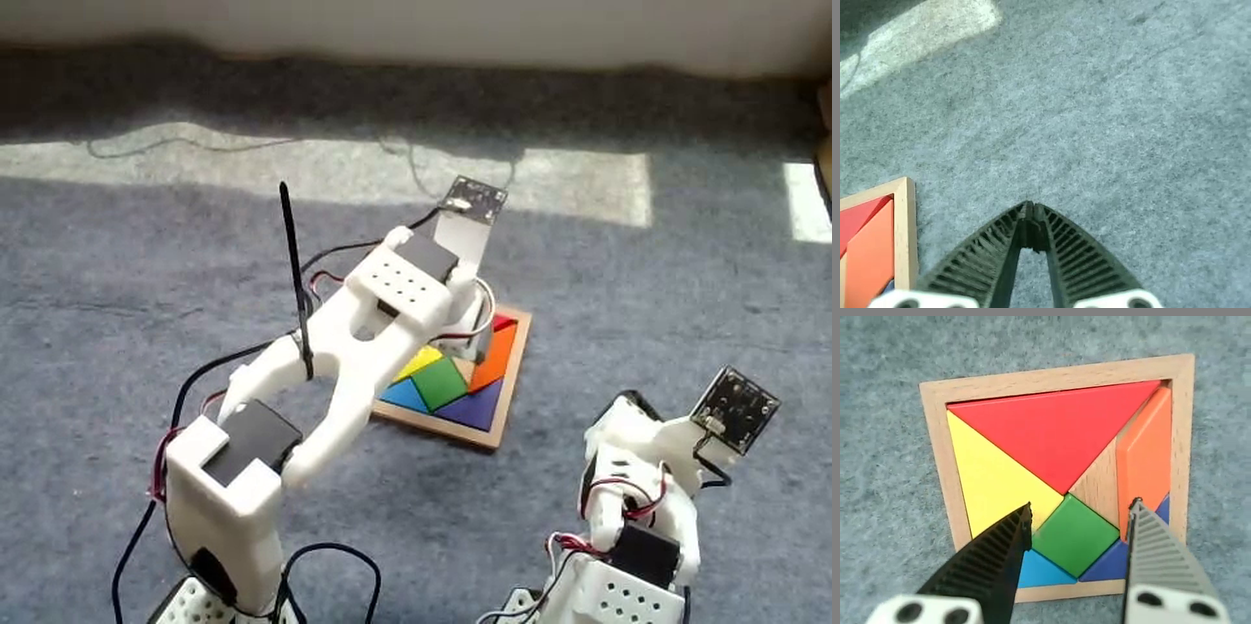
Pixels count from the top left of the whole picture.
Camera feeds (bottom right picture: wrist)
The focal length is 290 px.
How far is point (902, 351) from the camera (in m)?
0.130
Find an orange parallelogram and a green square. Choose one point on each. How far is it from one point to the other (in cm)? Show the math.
Orange parallelogram: at (1144, 457), depth ~ 13.6 cm
Green square: at (1074, 537), depth ~ 14.9 cm
Gap in the image plane ~ 5.1 cm
Depth gap = 14.9 - 13.6 = 1.3 cm
Distance = sqrt(gap in the image plane**2 + depth gap**2) = sqrt(5.1**2 + 1.3**2) = 5.3 cm
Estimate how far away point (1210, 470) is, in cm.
14.6
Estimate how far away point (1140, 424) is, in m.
0.132
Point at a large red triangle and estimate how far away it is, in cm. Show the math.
Pixel: (1055, 432)
Opposite edges: (1053, 392), (1065, 493)
Apparent size = sqrt((1065 - 1053)**2 + (493 - 392)**2) = 102 px
True size ~ 4.8 cm
Depth = focal length * true size / apparent size = 290 * 4.8 / 102 = 13.6 cm
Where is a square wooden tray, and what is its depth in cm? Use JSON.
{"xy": [948, 465], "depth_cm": 13.7}
